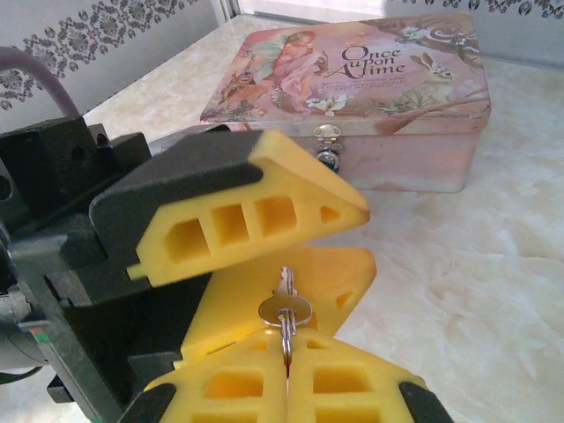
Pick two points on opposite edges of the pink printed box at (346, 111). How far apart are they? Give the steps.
Real size ≈ 21.5 cm
Edge pixels: (223, 123), (488, 99)
Apparent size = sqrt((488 - 223)^2 + (123 - 99)^2) = 266 px
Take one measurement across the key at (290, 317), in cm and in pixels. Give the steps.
Real size ≈ 1.1 cm
Edge pixels: (274, 326), (311, 308)
Apparent size = sqrt((311 - 274)^2 + (326 - 308)^2) = 41 px
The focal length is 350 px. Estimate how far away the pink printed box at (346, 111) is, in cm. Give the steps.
Depth = focal length * real size / apparent size = 350 * 21.5 / 266 = 28.3 cm
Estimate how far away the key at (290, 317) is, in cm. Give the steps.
Depth = focal length * real size / apparent size = 350 * 1.1 / 41 = 9.4 cm
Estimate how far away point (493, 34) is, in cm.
45.3
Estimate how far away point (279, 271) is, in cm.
11.5
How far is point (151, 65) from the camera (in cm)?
67.1
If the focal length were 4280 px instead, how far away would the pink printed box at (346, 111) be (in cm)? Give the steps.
Depth = focal length * real size / apparent size = 4280 * 21.5 / 266 = 345.9 cm
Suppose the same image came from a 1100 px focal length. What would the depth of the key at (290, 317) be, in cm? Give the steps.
Depth = focal length * real size / apparent size = 1100 * 1.1 / 41 = 29.5 cm
